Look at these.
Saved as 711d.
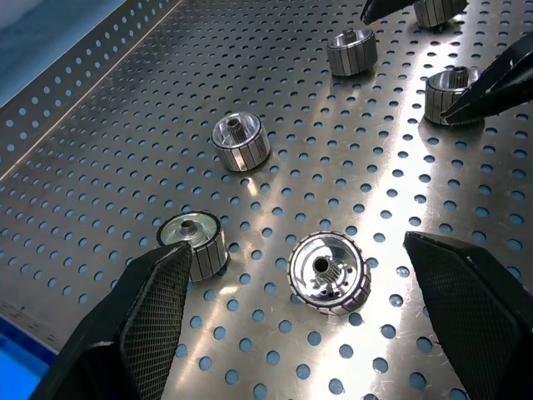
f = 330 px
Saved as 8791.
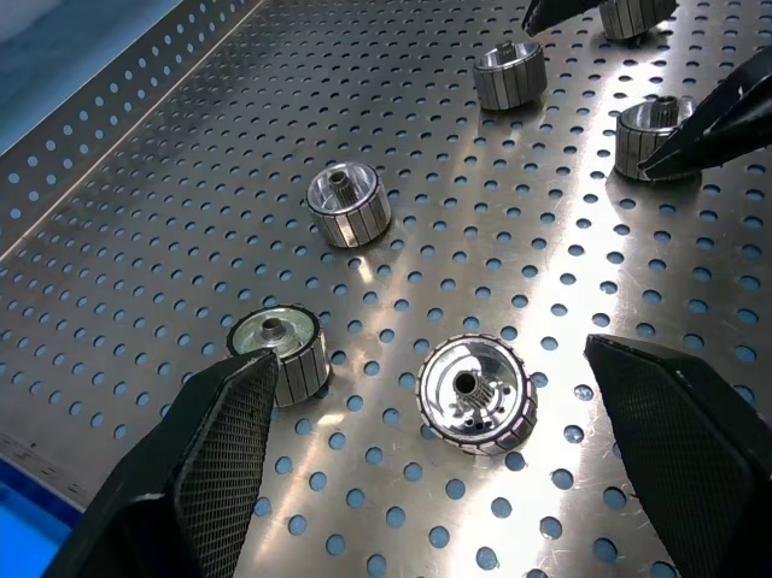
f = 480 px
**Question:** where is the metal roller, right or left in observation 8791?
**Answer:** right

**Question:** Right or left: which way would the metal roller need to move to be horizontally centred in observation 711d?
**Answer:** left

